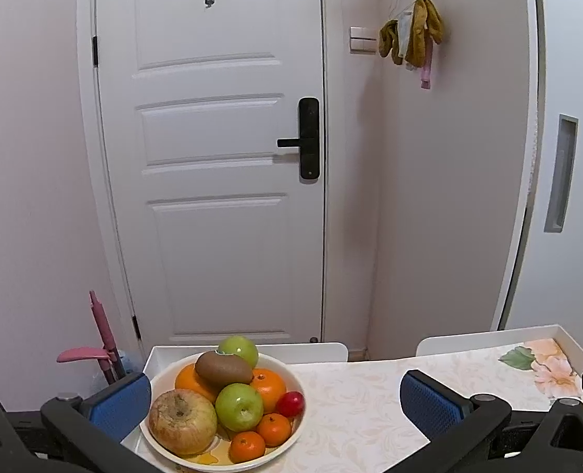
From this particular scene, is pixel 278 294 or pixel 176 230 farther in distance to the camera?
pixel 278 294

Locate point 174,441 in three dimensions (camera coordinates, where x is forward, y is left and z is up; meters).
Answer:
(0.325, 0.114, -0.196)

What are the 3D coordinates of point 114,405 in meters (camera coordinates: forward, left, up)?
(0.107, 0.057, -0.053)

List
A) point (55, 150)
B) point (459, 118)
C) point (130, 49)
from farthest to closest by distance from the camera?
point (130, 49) > point (55, 150) > point (459, 118)

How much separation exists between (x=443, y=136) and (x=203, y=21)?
82.3 cm

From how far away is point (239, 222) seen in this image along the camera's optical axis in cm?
132.0

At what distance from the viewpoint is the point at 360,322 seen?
149.8 centimetres

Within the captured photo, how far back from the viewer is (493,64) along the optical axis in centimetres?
54.0

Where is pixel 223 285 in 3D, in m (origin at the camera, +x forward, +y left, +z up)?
(1.400, 0.248, -0.178)

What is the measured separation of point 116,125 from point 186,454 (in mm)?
1139

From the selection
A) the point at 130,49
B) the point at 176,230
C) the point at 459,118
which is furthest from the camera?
the point at 176,230

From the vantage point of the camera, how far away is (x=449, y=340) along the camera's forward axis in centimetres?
51.2

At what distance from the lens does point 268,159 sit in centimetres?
125.5

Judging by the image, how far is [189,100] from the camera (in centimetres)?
117.3

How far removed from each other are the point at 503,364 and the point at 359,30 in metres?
1.06

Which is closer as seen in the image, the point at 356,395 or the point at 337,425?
the point at 337,425

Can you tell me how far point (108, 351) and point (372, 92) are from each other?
1.06 m

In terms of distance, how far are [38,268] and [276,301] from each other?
2.787ft

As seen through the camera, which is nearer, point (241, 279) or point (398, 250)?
point (398, 250)

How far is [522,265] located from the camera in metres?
0.56

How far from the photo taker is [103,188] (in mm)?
1235

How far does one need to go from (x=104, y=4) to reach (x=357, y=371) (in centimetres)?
131.8

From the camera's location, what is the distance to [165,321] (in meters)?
1.44
